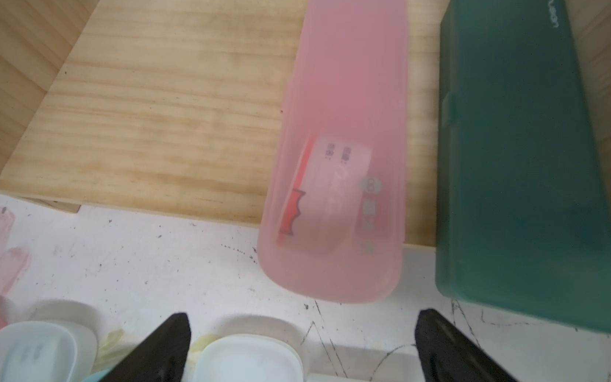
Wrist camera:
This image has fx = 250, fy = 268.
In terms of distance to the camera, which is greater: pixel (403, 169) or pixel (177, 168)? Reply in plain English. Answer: Between pixel (177, 168) and pixel (403, 169), the one that lies farther from the camera is pixel (177, 168).
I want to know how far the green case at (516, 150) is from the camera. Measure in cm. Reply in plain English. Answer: In camera coordinates, the green case at (516, 150) has a depth of 13.2 centimeters.
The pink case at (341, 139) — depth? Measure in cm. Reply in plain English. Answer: The camera's distance to the pink case at (341, 139) comes out to 14.3 centimeters.
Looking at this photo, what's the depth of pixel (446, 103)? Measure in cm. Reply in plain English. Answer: In camera coordinates, pixel (446, 103) has a depth of 14.8 centimeters.
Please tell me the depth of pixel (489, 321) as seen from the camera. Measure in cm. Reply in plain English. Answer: The depth of pixel (489, 321) is 18.9 centimeters.
